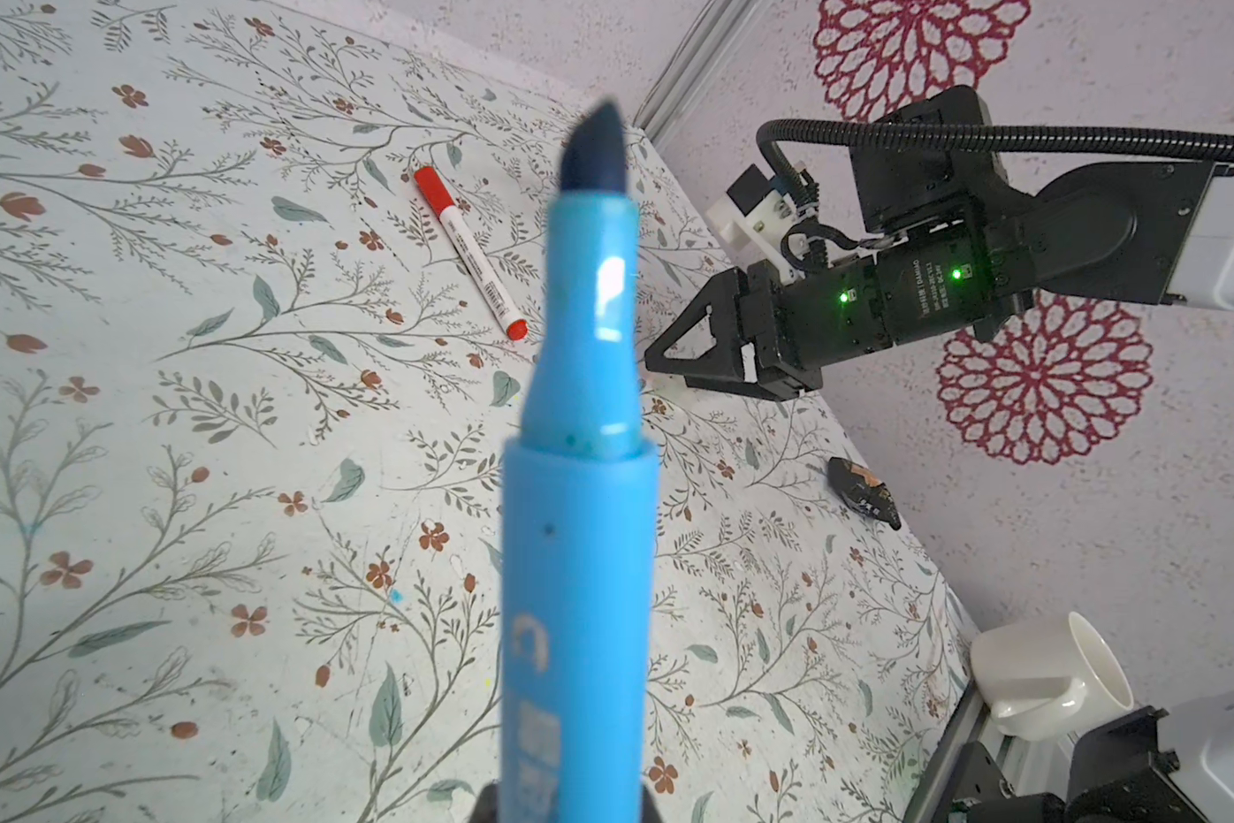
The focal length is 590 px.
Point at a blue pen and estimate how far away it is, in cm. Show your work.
Location: (580, 464)
Endpoints: (504, 556), (652, 557)
Size in pixels = sqrt((652 - 504)^2 + (557 - 556)^2) = 148 px
Real size: about 1.4 cm
Distance = focal length * real size / size in pixels = 590 * 1.4 / 148 = 5.6 cm
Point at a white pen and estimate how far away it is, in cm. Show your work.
Location: (504, 309)
Endpoints: (420, 169), (522, 339)
Size in pixels = sqrt((522 - 420)^2 + (339 - 169)^2) = 198 px
Real size: about 14.7 cm
Distance = focal length * real size / size in pixels = 590 * 14.7 / 198 = 43.8 cm
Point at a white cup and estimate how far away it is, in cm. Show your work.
Location: (1046, 666)
Endpoints: (983, 695), (1115, 658)
Size in pixels = sqrt((1115 - 983)^2 + (695 - 658)^2) = 137 px
Real size: about 11.5 cm
Distance = focal length * real size / size in pixels = 590 * 11.5 / 137 = 49.5 cm
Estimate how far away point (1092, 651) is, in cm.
52.6
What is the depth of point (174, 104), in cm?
35.2
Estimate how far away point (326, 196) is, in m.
0.39
